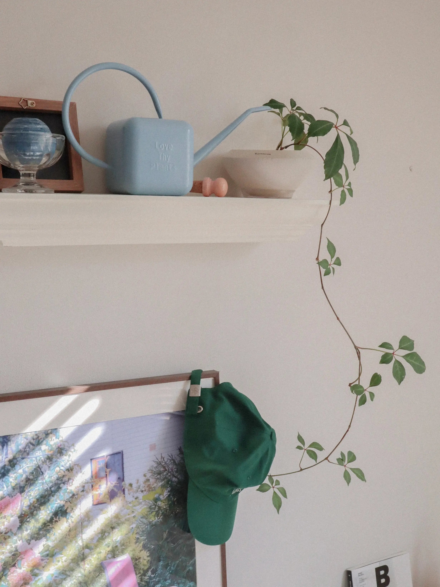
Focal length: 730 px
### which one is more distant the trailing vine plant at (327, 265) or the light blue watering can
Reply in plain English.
The trailing vine plant lies farther out.

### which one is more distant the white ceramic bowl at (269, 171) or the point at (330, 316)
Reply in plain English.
The point at (330, 316) lies farther out.

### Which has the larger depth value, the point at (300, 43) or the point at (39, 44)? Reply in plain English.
Probably the point at (300, 43).

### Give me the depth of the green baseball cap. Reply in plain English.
1103 mm, roughly.

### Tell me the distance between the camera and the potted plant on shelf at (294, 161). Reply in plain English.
It's roughly 1070 mm from the lens.

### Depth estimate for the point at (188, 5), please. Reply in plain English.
1103 mm or so.

